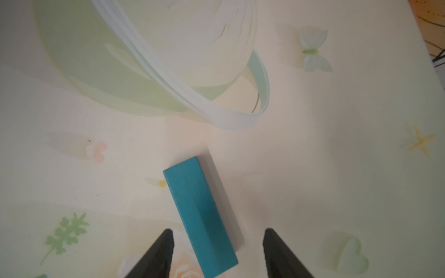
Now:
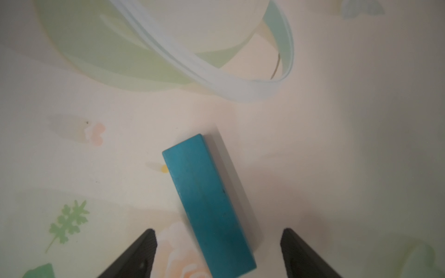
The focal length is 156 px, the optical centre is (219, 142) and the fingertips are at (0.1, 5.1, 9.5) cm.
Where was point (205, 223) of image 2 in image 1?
[198, 230]
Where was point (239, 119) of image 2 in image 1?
[227, 143]
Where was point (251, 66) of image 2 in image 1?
[236, 101]
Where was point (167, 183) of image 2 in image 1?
[165, 197]
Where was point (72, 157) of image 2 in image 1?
[72, 172]
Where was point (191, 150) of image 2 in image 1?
[188, 169]
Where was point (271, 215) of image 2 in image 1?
[251, 220]
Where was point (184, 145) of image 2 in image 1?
[182, 165]
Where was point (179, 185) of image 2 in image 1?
[177, 199]
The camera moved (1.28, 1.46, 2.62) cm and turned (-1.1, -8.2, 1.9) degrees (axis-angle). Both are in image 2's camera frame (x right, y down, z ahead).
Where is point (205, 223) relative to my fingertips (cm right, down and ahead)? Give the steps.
Same point in image 1: (198, 230)
Lens distortion: small
Corrected for the turn = (198, 230) rotated by (1.1, 8.2, -1.9) degrees = (223, 226)
Shift in x = 223 - 205 = 18 px
Pixels from centre = 223 - 219 = 4 px
Depth = (focal length * move right - pixels from centre * move ahead) / shift = (156 * 1.28 - 4 * 2.62) / 18 = (199.68 - 10.48) / 18 = 189.2 / 18 = 10.5 cm
Right of the camera: about -1.0 cm
Down from the camera: about 5.2 cm
From the fingertips = (right, down, depth) - fingertips = (-1.0, 5.2, 10.5) - (0.1, 5.1, 9.5) = (-1.1, 0.1, 1.0) cm
Between the fingers? maybe
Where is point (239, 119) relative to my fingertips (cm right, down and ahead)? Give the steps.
Same point in image 1: (227, 143)
Lens distortion: small
Corrected for the turn = (227, 143) rotated by (1.1, 8.2, -1.9) degrees = (250, 139)
Shift in y = 139 - 119 = 20 px
Pixels from centre = 139 - 142 = -3 px
Depth = (focal length * move down - pixels from centre * move ahead) / shift = (156 * 1.46 - (-3) * 2.62) / 20 = (227.76 - (-7.86)) / 20 = 235.62 / 20 = 11.8 cm
Right of the camera: about 1.6 cm
Down from the camera: about -1.6 cm
From the fingertips = (right, down, depth) - fingertips = (1.6, -1.6, 11.8) - (0.1, 5.1, 9.5) = (1.5, -6.7, 2.3) cm
Between the fingers? no
